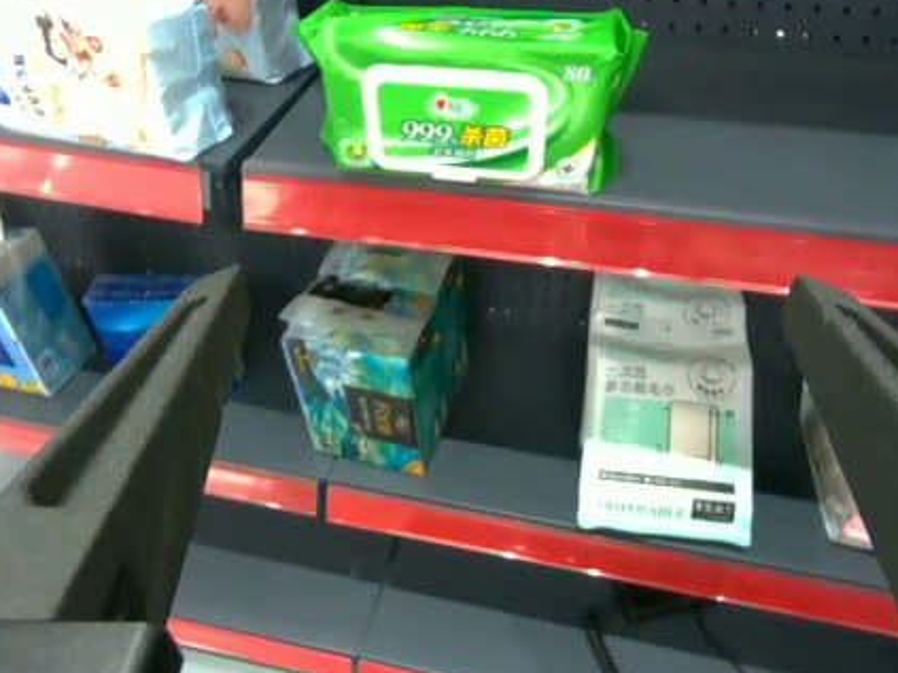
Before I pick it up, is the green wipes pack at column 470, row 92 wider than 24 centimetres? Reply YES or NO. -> NO
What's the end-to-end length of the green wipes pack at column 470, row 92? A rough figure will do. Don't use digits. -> eighteen centimetres
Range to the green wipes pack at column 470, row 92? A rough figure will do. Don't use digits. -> forty-two centimetres
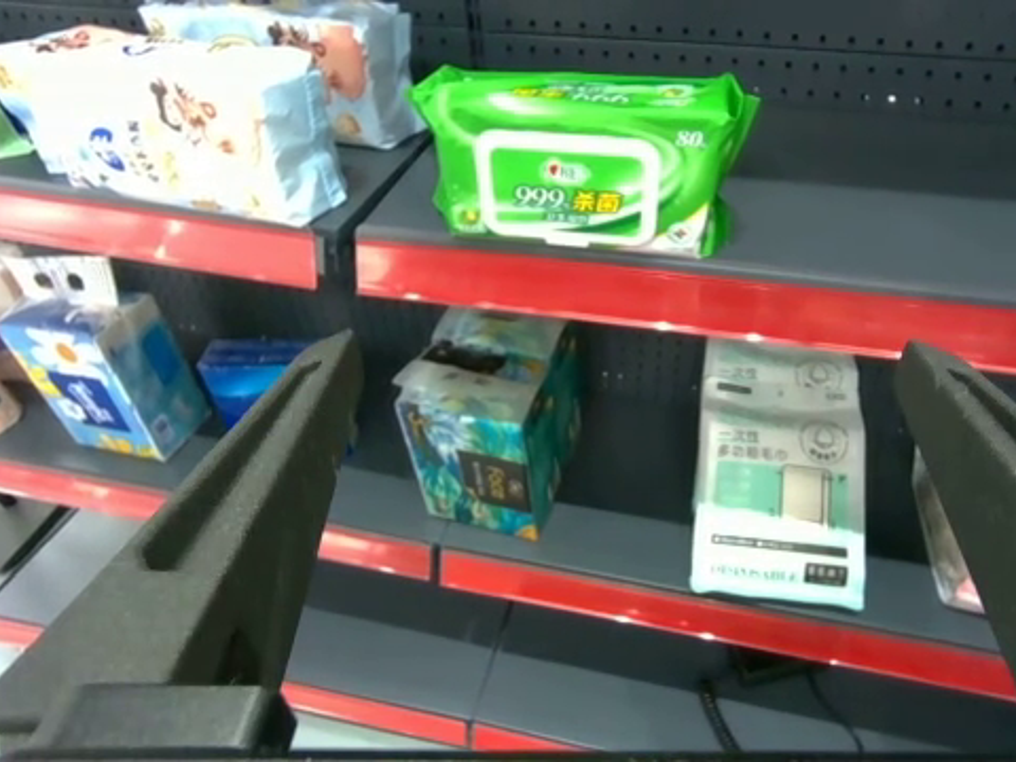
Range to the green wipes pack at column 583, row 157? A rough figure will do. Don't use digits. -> forty-two centimetres
